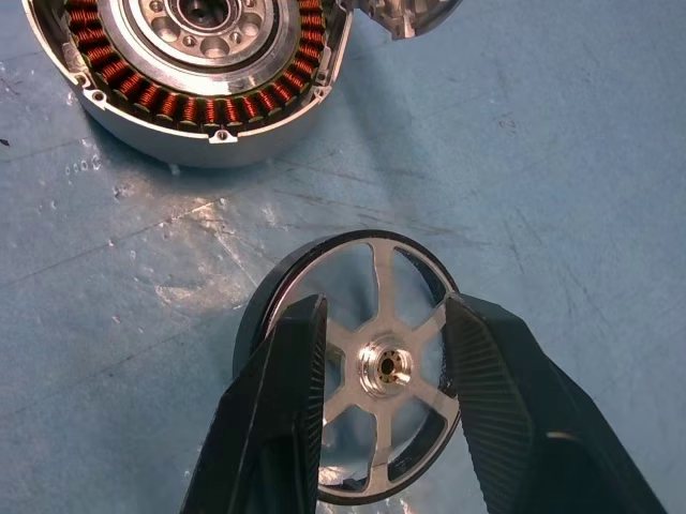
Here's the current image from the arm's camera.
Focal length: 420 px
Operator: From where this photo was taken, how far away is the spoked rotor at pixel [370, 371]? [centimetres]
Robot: Roughly 12.0 centimetres.
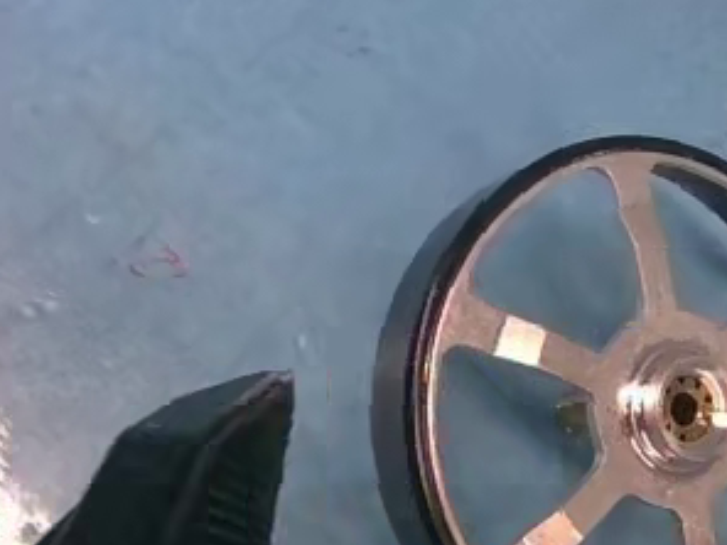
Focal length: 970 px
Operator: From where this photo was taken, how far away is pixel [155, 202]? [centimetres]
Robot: Roughly 16.4 centimetres.
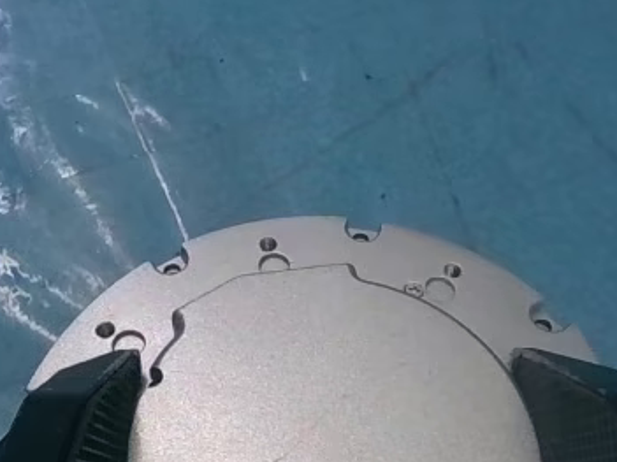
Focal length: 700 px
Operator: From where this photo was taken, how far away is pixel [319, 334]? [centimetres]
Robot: Roughly 10.2 centimetres.
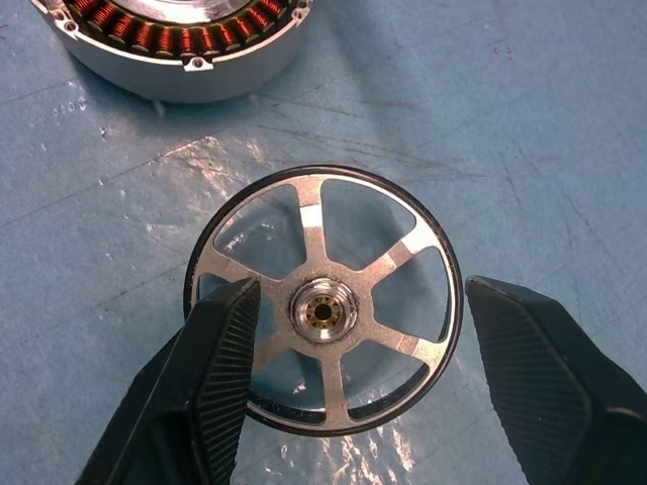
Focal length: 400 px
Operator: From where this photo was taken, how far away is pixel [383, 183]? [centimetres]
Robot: Roughly 11.9 centimetres.
